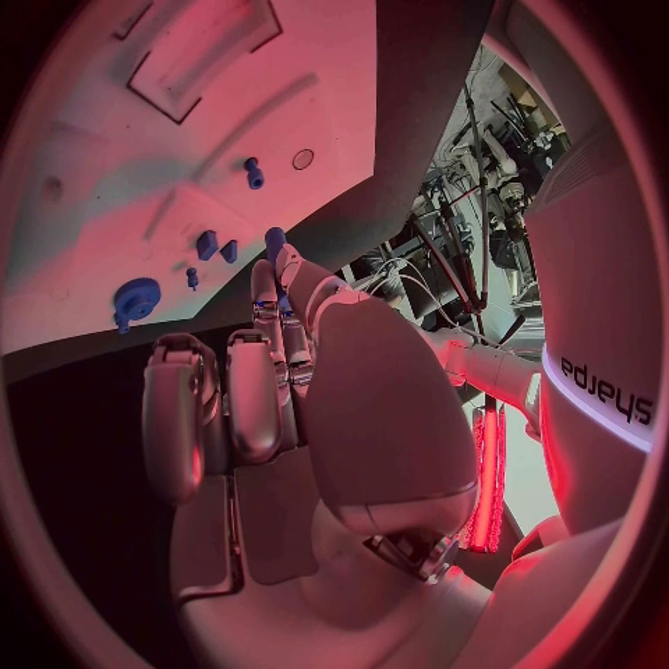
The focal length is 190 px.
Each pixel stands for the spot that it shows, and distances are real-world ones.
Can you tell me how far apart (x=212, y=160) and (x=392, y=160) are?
0.762ft

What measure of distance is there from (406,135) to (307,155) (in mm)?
138

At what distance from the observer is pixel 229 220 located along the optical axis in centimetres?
16.8

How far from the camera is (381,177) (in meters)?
0.246

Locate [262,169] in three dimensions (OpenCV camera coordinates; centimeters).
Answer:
(-5.9, -11.6, 13.4)

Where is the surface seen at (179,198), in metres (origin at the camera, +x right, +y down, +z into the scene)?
(-0.123, -0.089, 0.108)

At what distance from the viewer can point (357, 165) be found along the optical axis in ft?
0.643

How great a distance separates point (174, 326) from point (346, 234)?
0.399m

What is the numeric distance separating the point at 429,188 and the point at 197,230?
1.643 metres

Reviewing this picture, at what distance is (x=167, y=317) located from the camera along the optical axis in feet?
0.825

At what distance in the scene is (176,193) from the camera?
103mm

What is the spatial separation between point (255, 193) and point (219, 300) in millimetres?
246

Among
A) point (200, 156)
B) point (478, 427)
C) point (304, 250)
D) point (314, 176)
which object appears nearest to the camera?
point (200, 156)

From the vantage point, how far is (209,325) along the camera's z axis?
1.437 ft

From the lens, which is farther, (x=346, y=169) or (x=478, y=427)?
(x=478, y=427)

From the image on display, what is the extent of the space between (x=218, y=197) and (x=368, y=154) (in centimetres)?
17.4

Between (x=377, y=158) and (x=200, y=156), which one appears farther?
(x=377, y=158)

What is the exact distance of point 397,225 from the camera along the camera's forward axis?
0.500 m

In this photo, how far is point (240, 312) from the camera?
0.505 metres

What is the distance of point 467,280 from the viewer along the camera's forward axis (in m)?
0.556

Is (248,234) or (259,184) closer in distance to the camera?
(259,184)

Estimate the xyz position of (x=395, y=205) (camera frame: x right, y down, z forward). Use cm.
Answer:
(14.6, -23.1, 36.6)

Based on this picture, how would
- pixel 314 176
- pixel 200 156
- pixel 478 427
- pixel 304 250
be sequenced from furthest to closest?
pixel 478 427 → pixel 304 250 → pixel 314 176 → pixel 200 156
